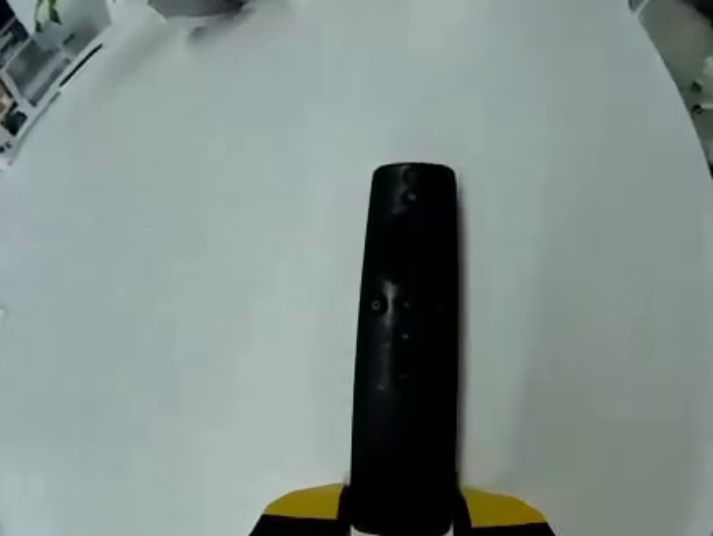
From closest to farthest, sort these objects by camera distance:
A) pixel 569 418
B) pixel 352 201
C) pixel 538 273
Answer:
pixel 569 418, pixel 538 273, pixel 352 201

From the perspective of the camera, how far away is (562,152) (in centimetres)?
15.6

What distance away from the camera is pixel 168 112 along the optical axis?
0.236 metres

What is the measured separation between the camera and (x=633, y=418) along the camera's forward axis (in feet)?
0.333

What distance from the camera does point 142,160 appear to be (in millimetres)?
219

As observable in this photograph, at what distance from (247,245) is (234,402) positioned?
7.4 cm

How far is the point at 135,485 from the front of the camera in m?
0.131

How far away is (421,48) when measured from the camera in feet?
0.680

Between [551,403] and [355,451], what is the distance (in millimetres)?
78

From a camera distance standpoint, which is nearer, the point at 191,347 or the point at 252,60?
the point at 191,347

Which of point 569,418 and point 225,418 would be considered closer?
point 569,418

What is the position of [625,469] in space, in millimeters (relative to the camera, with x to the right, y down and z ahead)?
(110, 82, 94)

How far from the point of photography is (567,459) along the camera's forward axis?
0.103 metres

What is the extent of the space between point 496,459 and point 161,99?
35.3 cm

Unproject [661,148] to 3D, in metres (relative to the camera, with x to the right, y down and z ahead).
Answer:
(0.187, -0.087, 0.149)

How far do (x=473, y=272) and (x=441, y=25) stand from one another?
0.210 meters

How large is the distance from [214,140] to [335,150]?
0.089 metres

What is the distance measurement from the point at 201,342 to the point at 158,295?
4.3 centimetres

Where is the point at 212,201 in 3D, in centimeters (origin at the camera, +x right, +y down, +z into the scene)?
(-8.2, -3.9, 18.3)

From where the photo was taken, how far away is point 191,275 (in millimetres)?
167

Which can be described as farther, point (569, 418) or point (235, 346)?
point (235, 346)

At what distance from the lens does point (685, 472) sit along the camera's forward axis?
8.3 centimetres

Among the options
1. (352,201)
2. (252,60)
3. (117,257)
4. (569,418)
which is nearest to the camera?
(569,418)
